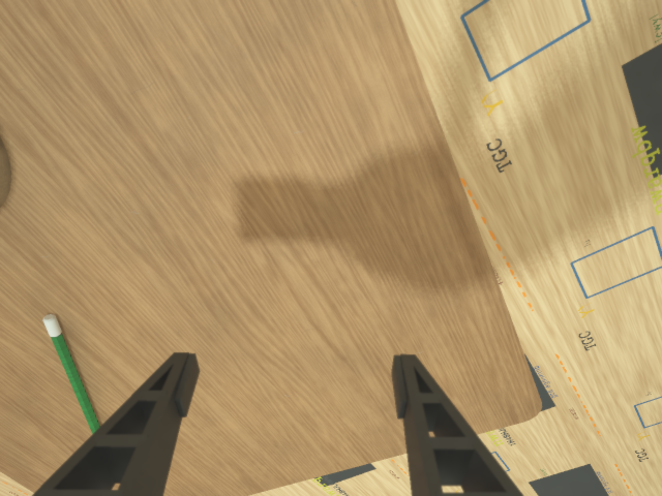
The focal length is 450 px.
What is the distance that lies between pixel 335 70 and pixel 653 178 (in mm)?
171

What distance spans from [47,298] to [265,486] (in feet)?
0.796

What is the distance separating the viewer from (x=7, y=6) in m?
0.189

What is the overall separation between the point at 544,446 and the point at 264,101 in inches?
13.31

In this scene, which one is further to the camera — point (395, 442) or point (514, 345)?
point (395, 442)

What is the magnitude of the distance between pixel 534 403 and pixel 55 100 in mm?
353

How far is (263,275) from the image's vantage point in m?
0.265

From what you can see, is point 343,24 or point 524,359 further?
point 524,359

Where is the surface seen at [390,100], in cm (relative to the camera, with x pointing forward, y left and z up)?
(20.9, -2.8, 6.9)

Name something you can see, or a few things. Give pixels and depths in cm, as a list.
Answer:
- pencil (70,370): 30.3 cm

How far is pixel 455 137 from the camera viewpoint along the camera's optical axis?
218 mm

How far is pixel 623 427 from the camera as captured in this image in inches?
13.44

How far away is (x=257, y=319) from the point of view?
11.20 inches

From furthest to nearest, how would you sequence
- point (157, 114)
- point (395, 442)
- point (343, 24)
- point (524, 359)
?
point (395, 442)
point (524, 359)
point (157, 114)
point (343, 24)

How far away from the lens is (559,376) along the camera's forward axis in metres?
0.311

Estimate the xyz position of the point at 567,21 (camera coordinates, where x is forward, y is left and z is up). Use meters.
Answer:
(0.190, -0.101, 0.097)

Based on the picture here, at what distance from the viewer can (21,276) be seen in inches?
10.52

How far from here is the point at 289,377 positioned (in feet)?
1.030
